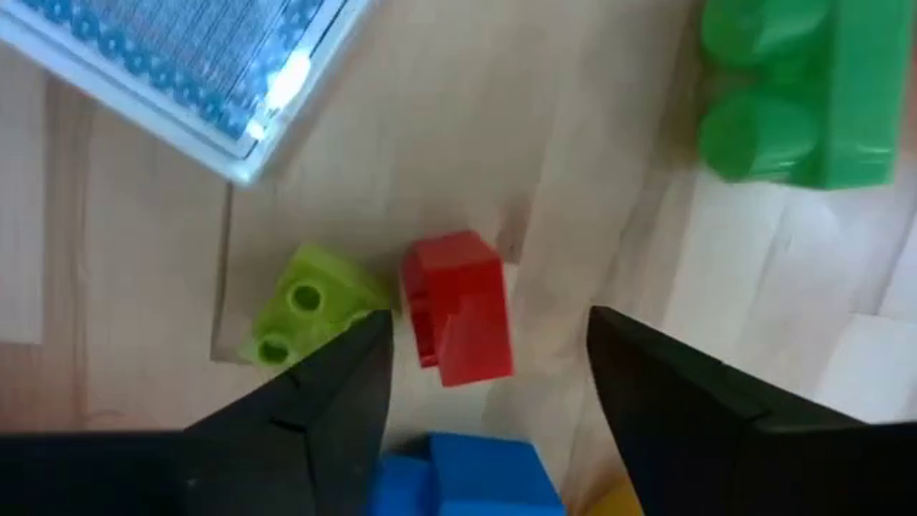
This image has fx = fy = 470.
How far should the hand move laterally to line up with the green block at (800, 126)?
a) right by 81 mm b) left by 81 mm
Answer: a) right by 81 mm
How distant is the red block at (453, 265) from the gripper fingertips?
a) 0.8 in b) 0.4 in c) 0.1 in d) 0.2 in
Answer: a) 0.8 in
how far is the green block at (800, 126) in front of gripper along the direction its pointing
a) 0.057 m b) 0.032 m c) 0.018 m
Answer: b) 0.032 m
